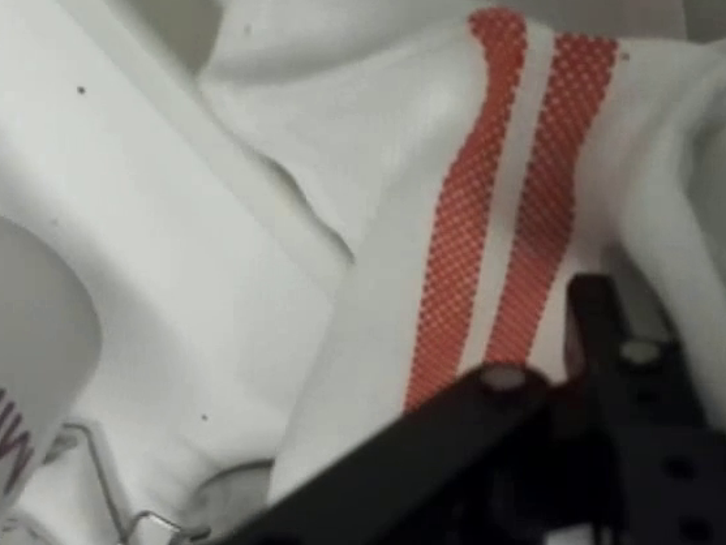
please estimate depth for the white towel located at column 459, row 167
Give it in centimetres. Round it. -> approx. 15cm
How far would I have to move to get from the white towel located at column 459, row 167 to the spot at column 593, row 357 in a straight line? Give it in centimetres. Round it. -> approx. 4cm
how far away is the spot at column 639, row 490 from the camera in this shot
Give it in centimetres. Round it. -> approx. 9cm
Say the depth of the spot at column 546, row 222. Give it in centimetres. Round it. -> approx. 15cm
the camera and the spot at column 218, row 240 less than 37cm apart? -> yes
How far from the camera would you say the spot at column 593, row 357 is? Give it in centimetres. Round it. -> approx. 13cm
